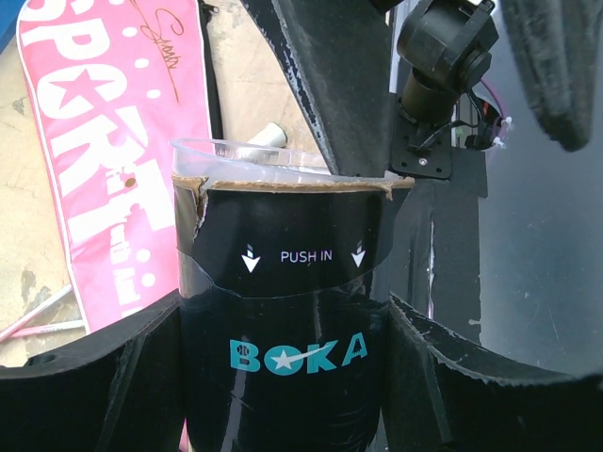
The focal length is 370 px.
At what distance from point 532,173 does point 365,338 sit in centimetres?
42.8

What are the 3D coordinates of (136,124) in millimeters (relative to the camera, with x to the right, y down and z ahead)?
(-193, -117, 410)

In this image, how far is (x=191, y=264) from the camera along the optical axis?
0.093 m

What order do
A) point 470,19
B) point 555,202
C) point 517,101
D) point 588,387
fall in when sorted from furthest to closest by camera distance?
point 517,101 > point 555,202 > point 470,19 > point 588,387

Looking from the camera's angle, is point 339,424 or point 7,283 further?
point 7,283

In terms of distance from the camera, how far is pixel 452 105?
0.422 m

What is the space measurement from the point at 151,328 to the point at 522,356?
35.7 centimetres

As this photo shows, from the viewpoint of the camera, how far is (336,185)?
8.0cm

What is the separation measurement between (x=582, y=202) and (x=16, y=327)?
602 mm

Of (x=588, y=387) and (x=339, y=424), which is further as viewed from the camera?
(x=339, y=424)

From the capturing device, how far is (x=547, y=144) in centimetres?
45.1

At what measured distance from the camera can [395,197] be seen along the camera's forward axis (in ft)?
0.306

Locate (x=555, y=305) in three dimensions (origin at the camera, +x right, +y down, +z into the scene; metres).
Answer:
(0.247, 0.076, 0.362)

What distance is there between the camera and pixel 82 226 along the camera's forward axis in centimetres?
35.6

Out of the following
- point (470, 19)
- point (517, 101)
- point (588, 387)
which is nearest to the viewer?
point (588, 387)

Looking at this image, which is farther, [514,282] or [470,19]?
[514,282]

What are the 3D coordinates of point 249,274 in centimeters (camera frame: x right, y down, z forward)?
(-1.3, 1.0, 8.5)

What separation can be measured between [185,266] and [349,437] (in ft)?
0.214

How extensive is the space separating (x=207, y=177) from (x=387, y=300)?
0.205 ft

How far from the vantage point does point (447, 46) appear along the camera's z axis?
338 mm

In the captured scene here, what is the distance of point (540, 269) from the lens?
378mm

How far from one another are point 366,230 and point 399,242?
0.312 meters

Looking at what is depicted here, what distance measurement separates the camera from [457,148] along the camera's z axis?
0.445 metres
